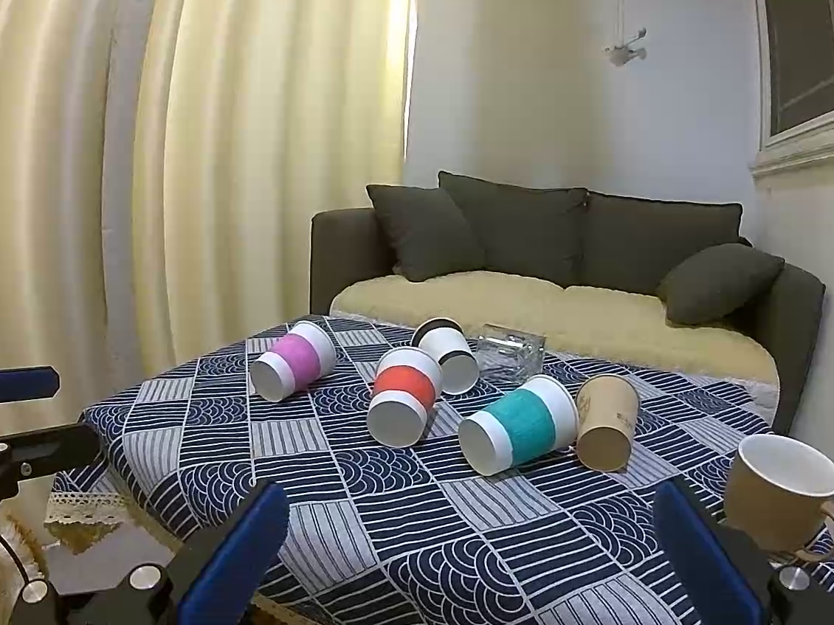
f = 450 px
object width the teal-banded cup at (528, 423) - 61 millimetres
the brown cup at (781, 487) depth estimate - 254 millimetres
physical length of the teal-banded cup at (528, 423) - 108 millimetres
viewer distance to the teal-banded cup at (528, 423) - 379 millimetres
